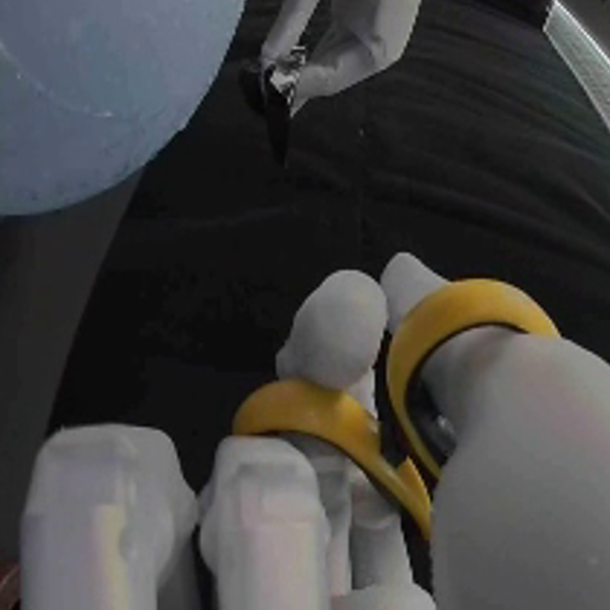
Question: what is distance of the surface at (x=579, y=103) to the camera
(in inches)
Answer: 58.8 in

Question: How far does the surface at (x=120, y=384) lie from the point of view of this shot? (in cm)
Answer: 63.1 cm

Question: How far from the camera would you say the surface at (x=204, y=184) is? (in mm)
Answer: 890 mm

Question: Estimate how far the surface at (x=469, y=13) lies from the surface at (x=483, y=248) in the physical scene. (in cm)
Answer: 163.1 cm

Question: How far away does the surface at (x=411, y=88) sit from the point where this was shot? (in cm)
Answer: 125.3 cm

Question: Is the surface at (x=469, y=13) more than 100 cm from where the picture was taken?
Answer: yes

